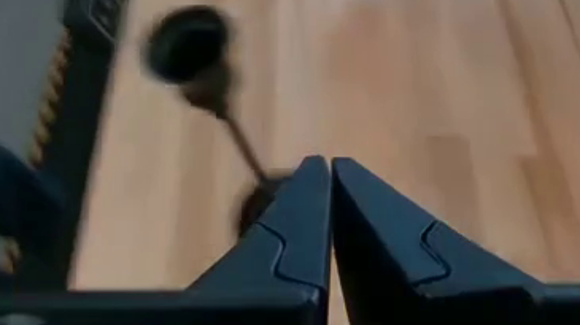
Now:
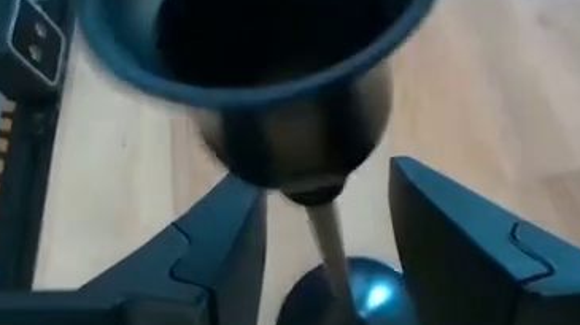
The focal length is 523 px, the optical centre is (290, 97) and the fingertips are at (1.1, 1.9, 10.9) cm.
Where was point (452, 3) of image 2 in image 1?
[399, 7]
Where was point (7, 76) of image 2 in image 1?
[85, 35]
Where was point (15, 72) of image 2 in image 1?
[90, 33]
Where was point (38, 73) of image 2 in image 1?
[106, 34]
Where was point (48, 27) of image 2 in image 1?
[113, 1]
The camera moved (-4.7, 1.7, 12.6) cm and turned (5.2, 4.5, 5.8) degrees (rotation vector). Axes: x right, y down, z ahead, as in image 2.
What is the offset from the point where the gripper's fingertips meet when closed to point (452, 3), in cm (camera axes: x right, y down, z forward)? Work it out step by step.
Same point in image 1: (399, 7)
Lens distortion: small
Without the rotation = (399, 7) rotated by (-5.2, -4.5, -5.8) degrees = (349, 48)
Parallax in x = 349 - 452 = -103 px
Pixels from centre = 349 - 290 = 59 px
Depth = (focal length * move right - pixels from centre * move ahead) / parallax = (523 * (-4.7) - 59 * 12.6) / (-103) = (-2458.1 - 743.4) / (-103) = -3201.5 / (-103) = 31.1 cm
Right of the camera = (x - centre x) * depth / focal length = (452 - 290) * 31.1 / 523 = 9.6 cm
Down from the camera = (y - centre y) * depth / focal length = (3 - 97) * 31.1 / 523 = -5.6 cm
From the fingertips = (right, down, depth) - fingertips = (9.6, -5.6, 31.1) - (1.1, 1.9, 10.9) = (8.5, -7.5, 20.2) cm
Would closing now pinch that exact spot? no
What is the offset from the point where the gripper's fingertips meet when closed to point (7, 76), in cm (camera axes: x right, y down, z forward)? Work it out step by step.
Same point in image 1: (85, 35)
Lens distortion: small
Without the rotation = (85, 35) rotated by (-5.2, -4.5, -5.8) degrees = (34, 105)
Parallax in y = 105 - 76 = 29 px
Pixels from centre = 105 - 97 = 8 px
Depth = (focal length * move down - pixels from centre * move ahead) / parallax = (523 * 1.7 - 8 * 12.6) / 29 = (889.1 - 100.8) / 29 = 788.3 / 29 = 27.2 cm
Right of the camera: about -14.9 cm
Down from the camera: about -1.1 cm
From the fingertips = (right, down, depth) - fingertips = (-14.9, -1.1, 27.2) - (1.1, 1.9, 10.9) = (-16.0, -3.0, 16.3) cm
Would closing now pinch that exact spot? no
